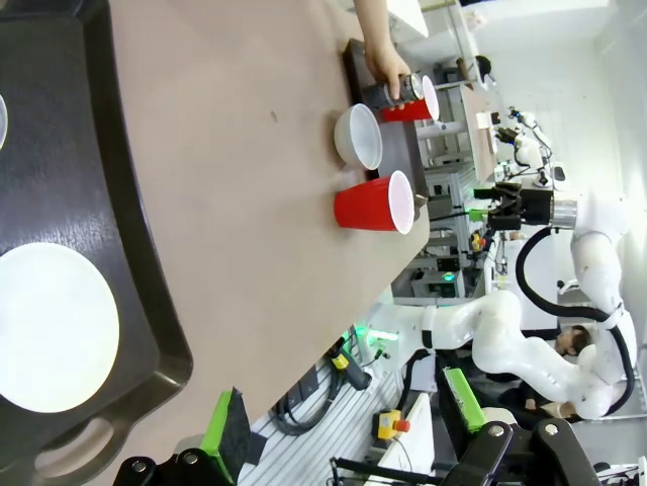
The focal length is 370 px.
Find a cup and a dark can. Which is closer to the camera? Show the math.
Cup: at (378, 205), depth ~ 53.4 cm
Dark can: at (378, 98), depth ~ 66.8 cm
Depths: 53.4 < 66.8
Answer: cup
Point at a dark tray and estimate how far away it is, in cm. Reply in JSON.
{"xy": [68, 184], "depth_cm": 24.6}
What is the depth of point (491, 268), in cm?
234.0
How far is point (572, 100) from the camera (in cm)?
362.3
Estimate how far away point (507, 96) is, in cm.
403.7
